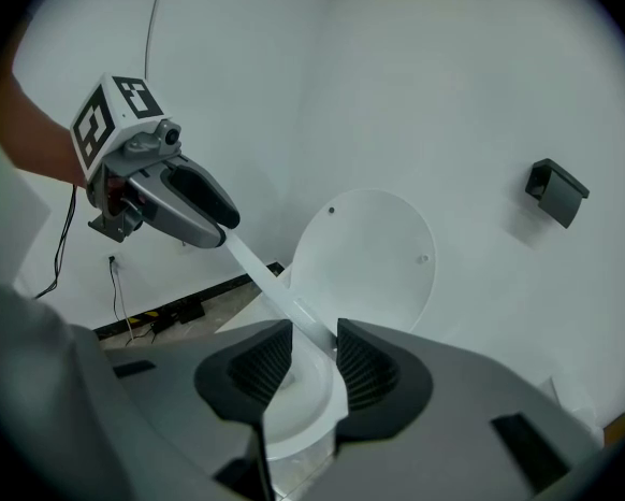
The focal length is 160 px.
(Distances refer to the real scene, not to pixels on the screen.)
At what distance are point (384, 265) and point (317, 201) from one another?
564 mm

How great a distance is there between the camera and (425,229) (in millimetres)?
289

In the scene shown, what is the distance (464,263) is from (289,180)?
94.8 cm

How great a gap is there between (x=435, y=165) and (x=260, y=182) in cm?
79.8

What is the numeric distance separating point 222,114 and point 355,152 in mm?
579

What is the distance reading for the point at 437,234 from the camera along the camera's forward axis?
0.487 metres

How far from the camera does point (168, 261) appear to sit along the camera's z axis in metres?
0.618

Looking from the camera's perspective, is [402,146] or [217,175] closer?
[402,146]

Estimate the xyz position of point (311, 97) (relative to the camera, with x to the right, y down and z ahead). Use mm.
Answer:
(-9, -782, 635)

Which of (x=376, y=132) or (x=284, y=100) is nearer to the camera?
(x=376, y=132)

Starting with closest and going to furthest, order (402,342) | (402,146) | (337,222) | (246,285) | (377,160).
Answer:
(402,342) → (337,222) → (402,146) → (377,160) → (246,285)

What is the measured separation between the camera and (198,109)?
0.410 metres

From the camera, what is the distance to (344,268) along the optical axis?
425 millimetres

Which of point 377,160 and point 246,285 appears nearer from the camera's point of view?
point 377,160

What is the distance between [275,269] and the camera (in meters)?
1.204

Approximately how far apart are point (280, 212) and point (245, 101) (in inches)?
25.40

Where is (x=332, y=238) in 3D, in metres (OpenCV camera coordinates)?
(0.053, -0.033, 0.433)

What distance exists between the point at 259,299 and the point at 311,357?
247 mm

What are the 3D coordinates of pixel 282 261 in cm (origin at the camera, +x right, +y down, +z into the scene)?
(-21.1, 8.1, 114.7)

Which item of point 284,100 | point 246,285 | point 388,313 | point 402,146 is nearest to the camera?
point 388,313

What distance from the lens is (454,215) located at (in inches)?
16.86

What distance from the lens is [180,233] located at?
0.110 metres

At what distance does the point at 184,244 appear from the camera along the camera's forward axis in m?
0.648
